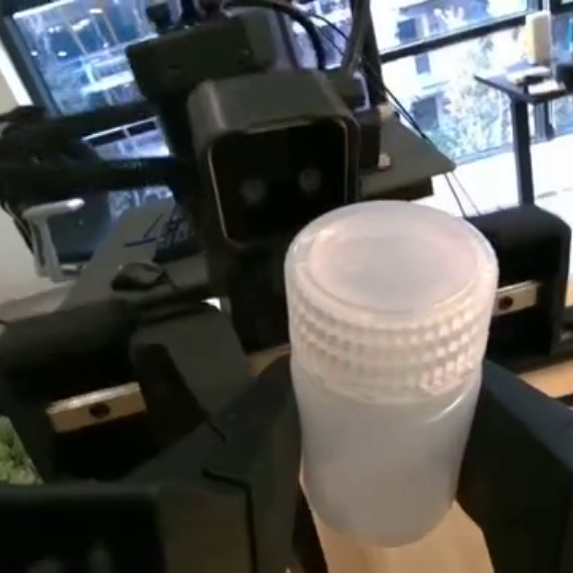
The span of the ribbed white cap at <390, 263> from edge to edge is 3.1 centimetres.
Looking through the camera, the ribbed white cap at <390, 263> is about 7.9 centimetres away.
